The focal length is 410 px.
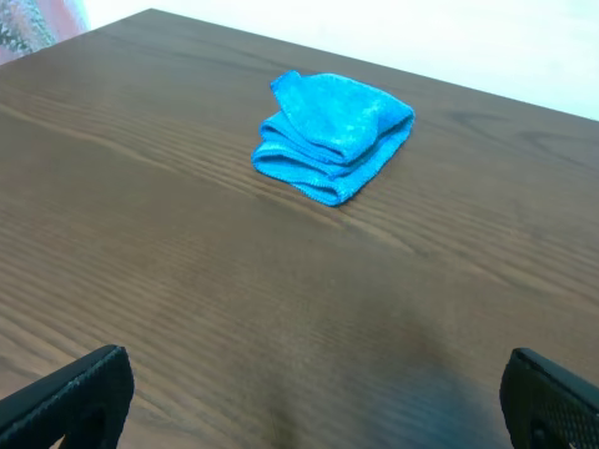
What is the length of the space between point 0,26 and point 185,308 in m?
0.640

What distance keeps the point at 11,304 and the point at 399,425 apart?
25.1cm

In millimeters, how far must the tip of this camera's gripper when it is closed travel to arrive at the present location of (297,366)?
159

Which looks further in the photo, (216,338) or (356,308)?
(356,308)

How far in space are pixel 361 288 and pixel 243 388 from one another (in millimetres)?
107

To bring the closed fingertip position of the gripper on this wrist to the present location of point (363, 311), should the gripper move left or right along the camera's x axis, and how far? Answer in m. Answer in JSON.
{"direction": "right", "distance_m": 0.042}

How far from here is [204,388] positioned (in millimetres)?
232

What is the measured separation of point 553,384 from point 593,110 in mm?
583

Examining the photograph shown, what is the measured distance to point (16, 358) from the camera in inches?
9.34

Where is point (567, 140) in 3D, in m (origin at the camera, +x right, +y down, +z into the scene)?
(0.321, -0.101, 0.471)

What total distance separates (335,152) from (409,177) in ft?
0.282

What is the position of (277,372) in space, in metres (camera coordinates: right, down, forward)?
(-0.013, 0.088, 0.242)

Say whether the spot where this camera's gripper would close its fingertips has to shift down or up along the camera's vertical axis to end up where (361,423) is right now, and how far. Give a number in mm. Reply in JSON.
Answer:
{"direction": "down", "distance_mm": 77}

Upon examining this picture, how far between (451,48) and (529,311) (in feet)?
1.299

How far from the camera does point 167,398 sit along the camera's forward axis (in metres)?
0.226

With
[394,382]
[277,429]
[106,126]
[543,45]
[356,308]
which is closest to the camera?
[277,429]

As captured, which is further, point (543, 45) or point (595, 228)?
point (543, 45)

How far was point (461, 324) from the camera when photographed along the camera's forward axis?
274mm

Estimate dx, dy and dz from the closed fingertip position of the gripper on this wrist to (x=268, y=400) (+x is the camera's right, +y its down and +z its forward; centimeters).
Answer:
(-2.0, 6.6, 13.4)

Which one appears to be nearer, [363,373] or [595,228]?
[363,373]

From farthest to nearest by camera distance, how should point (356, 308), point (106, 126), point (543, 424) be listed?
point (106, 126) → point (356, 308) → point (543, 424)

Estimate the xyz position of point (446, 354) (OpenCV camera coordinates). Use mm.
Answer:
(95, 84, 257)

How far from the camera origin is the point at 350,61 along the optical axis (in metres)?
0.589

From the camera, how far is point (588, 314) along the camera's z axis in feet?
0.941

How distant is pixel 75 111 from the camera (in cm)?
43.7

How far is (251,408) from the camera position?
0.225 meters

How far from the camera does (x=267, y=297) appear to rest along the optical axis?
0.280m
